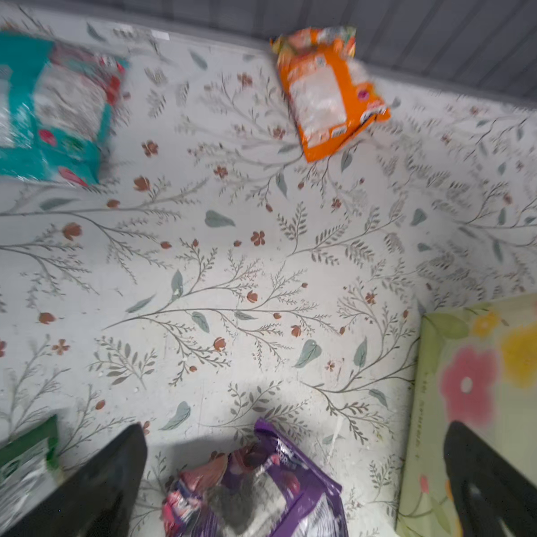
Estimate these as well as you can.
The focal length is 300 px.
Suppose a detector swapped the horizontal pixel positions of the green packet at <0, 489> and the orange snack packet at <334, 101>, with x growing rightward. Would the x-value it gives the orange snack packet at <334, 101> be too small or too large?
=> too small
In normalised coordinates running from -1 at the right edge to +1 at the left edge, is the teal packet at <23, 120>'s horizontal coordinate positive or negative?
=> positive
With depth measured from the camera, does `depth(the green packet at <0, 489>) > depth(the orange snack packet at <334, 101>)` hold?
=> no
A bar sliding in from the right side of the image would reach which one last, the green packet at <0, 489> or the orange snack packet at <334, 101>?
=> the green packet
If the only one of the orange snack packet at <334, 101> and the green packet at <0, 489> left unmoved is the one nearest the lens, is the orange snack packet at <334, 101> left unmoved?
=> no
